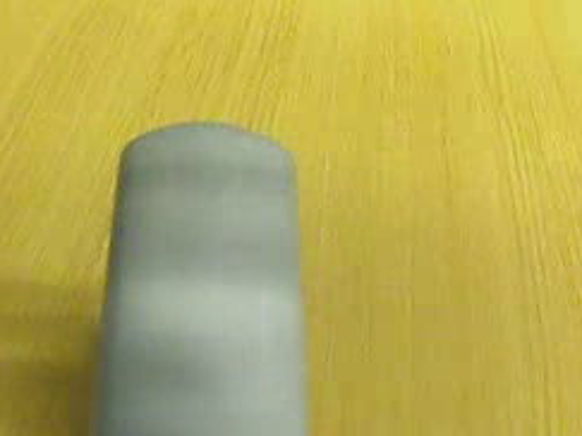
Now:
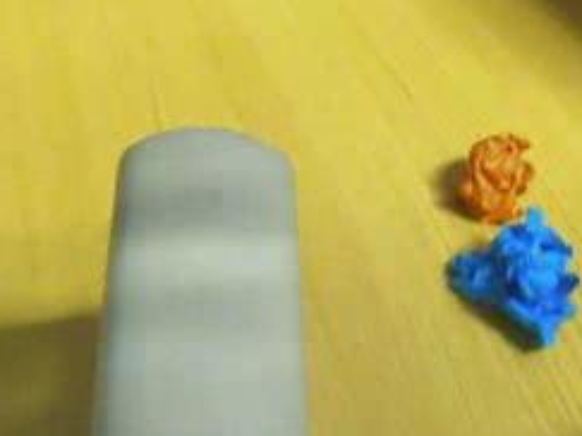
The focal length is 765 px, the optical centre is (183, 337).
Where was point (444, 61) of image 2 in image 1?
out of view
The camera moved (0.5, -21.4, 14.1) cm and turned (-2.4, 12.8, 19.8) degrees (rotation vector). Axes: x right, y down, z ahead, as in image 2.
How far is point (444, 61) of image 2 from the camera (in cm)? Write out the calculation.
Same point in image 1: out of view, so can't triangulate
Depth ~ 33.3 cm
